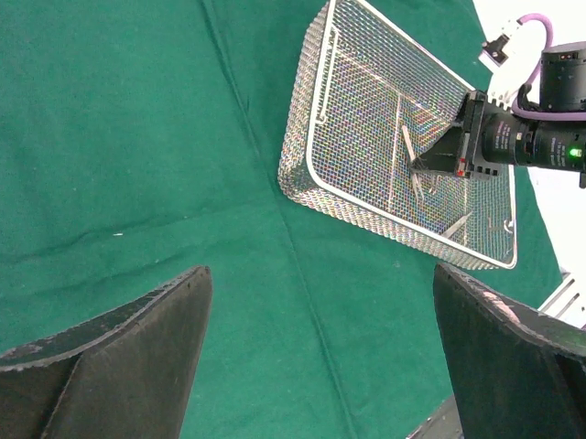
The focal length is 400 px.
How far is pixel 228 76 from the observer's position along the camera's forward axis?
409 millimetres

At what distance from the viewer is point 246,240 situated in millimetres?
383

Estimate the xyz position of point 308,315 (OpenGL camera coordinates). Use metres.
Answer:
(0.016, -0.097, -0.401)

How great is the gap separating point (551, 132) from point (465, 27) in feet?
1.432

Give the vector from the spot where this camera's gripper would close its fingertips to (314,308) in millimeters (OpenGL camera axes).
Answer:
(12, -73, -258)

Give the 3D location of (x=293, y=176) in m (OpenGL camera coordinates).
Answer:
(0.001, 0.041, -0.378)

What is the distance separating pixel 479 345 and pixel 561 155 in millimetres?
351

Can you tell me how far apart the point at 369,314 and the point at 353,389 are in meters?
0.082

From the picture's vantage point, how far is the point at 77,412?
0.230ft

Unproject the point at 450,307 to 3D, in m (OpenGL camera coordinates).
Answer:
(0.050, -0.028, -0.120)

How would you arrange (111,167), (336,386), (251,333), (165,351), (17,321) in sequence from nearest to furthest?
(165,351), (17,321), (111,167), (251,333), (336,386)

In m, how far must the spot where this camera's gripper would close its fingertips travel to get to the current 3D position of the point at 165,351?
0.063

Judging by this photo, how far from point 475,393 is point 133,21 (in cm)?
40.0

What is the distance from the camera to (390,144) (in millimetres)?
520

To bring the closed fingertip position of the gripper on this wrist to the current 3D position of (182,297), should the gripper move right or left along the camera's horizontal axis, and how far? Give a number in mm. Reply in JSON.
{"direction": "left", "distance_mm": 43}

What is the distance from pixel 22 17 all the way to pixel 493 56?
440 mm

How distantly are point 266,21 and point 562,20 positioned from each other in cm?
54.8

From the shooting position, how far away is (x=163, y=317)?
0.105 m

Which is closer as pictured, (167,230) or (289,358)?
(167,230)

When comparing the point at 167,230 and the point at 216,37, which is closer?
the point at 167,230

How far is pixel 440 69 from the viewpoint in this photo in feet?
1.670

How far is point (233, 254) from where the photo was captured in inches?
14.70

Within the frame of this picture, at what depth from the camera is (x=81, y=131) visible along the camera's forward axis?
0.327 m

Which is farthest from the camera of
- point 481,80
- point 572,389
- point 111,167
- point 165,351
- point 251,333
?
point 481,80

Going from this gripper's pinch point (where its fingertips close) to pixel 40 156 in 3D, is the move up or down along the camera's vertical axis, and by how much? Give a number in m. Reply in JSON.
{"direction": "up", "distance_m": 0.066}

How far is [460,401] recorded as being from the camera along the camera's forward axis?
113 mm

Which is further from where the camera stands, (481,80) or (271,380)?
(481,80)
